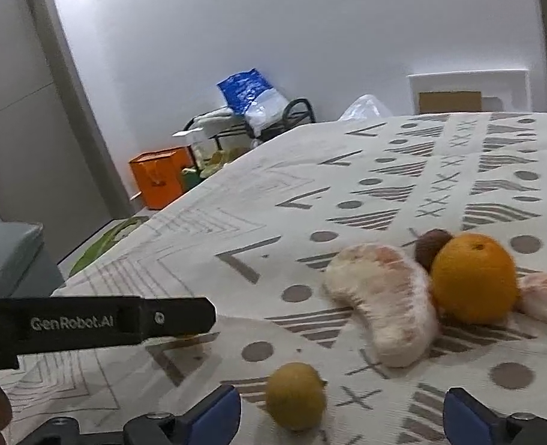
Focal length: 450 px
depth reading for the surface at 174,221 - 41.4 cm.
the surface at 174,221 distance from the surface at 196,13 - 192.6 cm.
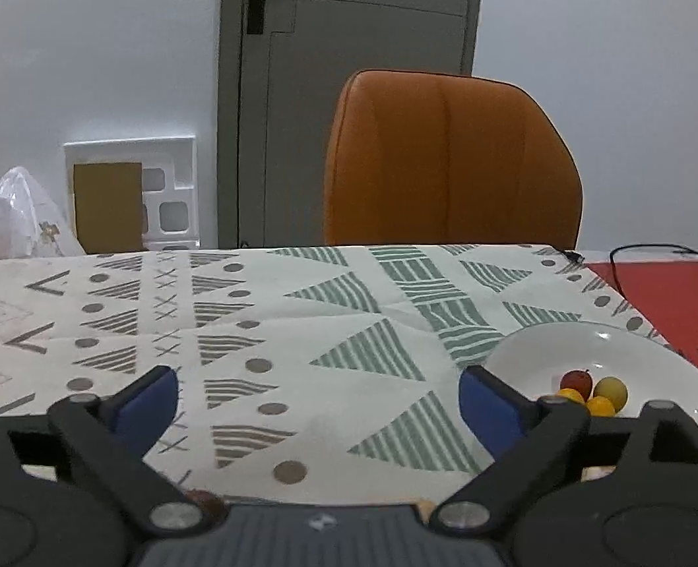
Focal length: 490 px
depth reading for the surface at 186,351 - 33.7 cm.
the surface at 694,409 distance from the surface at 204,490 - 33.5 cm.
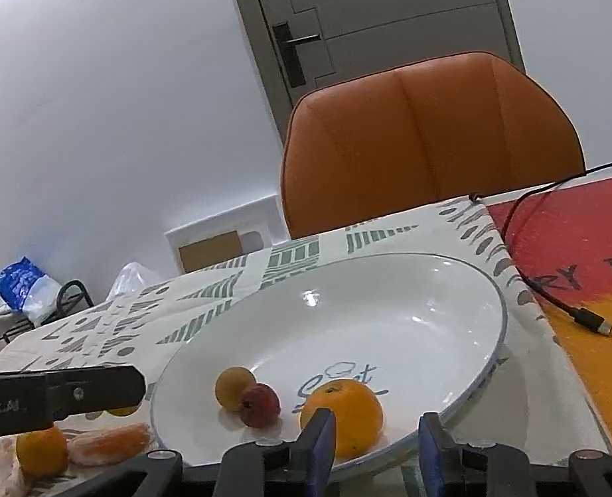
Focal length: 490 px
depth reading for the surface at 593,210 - 41.0 cm.
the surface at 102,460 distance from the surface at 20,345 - 41.9 cm.
